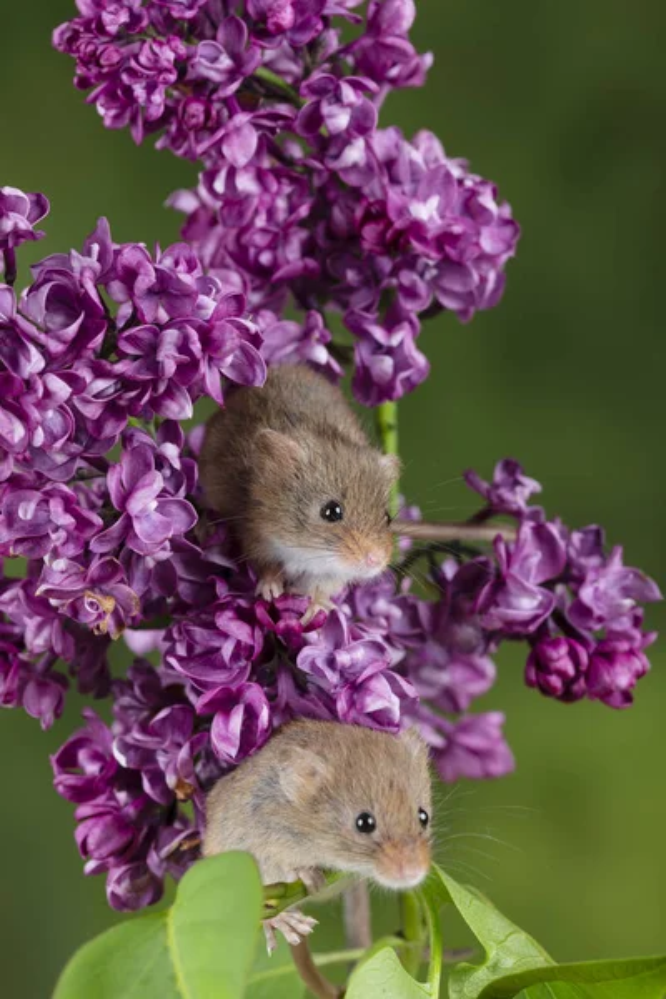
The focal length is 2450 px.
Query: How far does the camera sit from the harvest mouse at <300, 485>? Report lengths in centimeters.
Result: Seen from the camera, the harvest mouse at <300, 485> lies at a depth of 39.6 cm.
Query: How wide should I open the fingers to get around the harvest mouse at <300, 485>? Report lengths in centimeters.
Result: The breadth of the harvest mouse at <300, 485> is about 2.9 cm.
